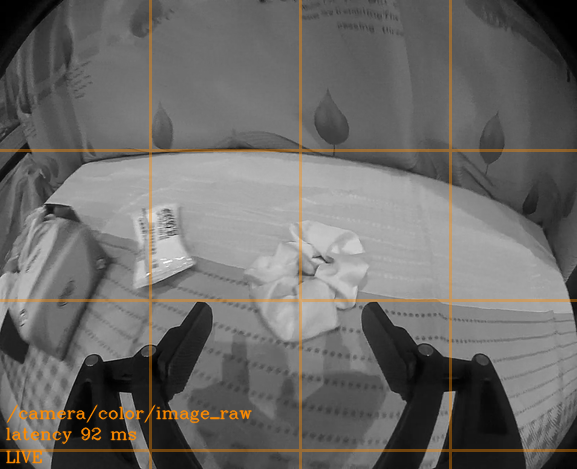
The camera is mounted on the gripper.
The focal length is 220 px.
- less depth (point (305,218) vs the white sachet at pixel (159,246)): The white sachet at pixel (159,246).
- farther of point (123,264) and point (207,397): Point (123,264).
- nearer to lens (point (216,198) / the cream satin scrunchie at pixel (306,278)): The cream satin scrunchie at pixel (306,278).
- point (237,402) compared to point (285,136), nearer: Point (237,402).
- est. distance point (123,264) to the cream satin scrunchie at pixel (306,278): 0.186 m.
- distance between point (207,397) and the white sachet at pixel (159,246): 0.136 m.
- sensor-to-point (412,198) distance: 0.247 m.
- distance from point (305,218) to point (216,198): 0.109 m.
